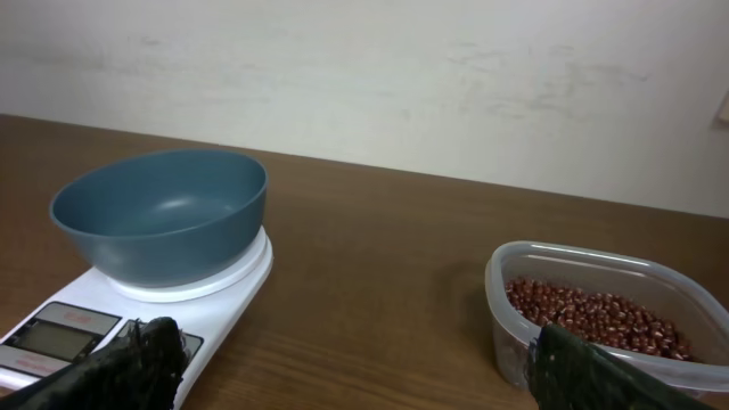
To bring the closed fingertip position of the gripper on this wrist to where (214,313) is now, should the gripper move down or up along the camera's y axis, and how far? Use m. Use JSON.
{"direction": "down", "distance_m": 0.054}

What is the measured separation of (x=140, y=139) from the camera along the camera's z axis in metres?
0.701

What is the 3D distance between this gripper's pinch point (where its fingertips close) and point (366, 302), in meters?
0.264

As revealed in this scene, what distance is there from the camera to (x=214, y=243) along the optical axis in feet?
0.924

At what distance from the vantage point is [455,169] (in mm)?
611

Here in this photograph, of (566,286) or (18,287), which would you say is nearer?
(566,286)

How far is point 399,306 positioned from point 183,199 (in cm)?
25.3

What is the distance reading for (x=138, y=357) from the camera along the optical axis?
7.7 centimetres

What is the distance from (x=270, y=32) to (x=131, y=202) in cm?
35.2

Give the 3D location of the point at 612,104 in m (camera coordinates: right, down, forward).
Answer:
(0.351, -0.140, 0.513)

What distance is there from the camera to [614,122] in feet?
1.714

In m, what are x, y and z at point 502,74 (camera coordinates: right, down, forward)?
(0.203, -0.186, 0.528)

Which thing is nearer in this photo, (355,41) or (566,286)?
(566,286)

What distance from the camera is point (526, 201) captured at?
56.1 centimetres

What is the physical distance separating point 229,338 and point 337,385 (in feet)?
0.327

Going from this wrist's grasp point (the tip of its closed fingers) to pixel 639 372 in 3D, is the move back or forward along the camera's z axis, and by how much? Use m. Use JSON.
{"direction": "back", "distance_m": 0.028}

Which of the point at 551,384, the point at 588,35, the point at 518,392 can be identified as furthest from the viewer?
the point at 588,35

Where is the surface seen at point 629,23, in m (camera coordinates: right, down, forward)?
(0.342, -0.231, 0.466)

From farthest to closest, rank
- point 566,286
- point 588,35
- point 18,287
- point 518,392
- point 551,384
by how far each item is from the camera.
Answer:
point 588,35, point 18,287, point 566,286, point 518,392, point 551,384

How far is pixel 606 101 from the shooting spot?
51.3cm

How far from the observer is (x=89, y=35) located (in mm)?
656

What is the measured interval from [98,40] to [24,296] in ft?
1.711

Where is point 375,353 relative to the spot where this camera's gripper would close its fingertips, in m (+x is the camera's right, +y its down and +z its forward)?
(0.012, 0.087, 0.207)

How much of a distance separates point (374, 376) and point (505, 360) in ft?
0.328

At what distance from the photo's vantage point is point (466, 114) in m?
0.567

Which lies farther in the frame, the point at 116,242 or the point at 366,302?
the point at 366,302

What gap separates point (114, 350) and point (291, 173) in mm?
539
